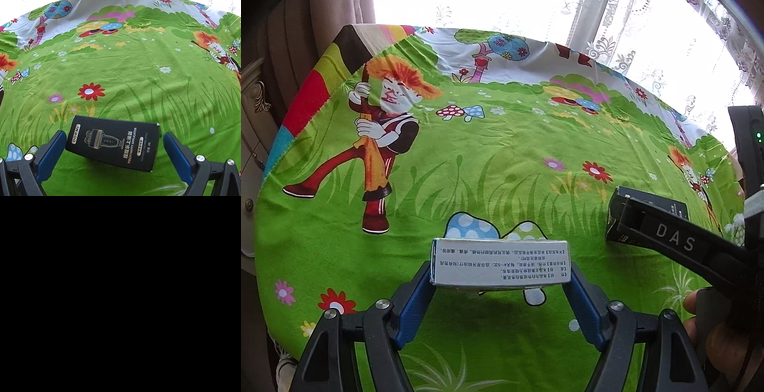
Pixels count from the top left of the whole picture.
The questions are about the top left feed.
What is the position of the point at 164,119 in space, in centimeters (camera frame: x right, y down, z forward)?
(5.9, 2.8, 15.3)

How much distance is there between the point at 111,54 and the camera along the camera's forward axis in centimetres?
22.0

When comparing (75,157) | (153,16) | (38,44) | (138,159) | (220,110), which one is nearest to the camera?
(138,159)

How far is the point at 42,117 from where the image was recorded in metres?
0.16

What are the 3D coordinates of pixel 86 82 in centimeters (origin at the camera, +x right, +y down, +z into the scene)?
(-5.4, -2.5, 18.9)

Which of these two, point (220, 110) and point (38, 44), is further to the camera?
point (38, 44)

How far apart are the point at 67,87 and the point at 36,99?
61mm

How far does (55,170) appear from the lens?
0.397 feet

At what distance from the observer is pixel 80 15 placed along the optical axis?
31.9cm

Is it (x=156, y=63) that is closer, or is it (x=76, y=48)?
(x=156, y=63)

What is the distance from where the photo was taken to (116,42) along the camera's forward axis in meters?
0.24

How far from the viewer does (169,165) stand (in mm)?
124

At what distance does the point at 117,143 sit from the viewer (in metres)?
0.10

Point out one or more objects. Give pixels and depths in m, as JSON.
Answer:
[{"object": "black box", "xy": [113, 144], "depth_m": 0.101}, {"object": "green cartoon cloth", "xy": [133, 72], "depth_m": 0.196}]

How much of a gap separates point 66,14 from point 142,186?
474mm

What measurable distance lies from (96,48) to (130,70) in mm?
92

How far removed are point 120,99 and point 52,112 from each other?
103 millimetres

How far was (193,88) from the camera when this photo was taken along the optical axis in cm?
17.7
